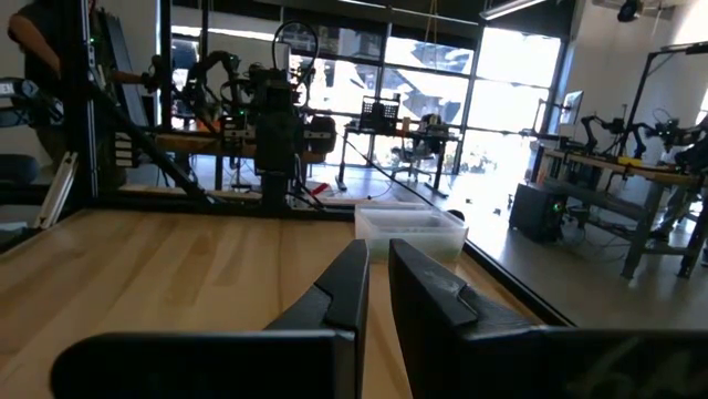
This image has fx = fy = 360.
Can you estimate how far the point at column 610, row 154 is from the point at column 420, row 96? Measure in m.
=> 2.22 meters.
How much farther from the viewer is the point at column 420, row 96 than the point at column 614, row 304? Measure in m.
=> 2.37 meters.
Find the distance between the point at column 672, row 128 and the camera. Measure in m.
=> 2.87 meters.
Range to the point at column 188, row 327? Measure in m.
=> 0.38 meters.
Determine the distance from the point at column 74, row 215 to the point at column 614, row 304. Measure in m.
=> 2.82 meters.
